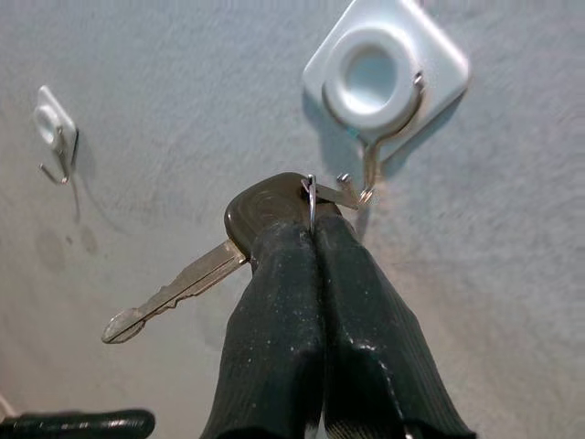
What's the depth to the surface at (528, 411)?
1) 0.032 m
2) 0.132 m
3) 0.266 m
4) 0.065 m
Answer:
2
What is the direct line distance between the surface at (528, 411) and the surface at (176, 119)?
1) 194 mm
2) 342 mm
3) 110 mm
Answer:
1
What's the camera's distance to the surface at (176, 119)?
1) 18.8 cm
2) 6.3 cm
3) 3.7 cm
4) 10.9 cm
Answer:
1
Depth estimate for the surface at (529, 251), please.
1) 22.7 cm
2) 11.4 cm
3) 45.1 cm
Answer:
2
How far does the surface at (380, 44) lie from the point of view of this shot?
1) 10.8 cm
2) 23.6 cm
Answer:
1
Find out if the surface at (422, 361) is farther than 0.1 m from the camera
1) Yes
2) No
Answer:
2
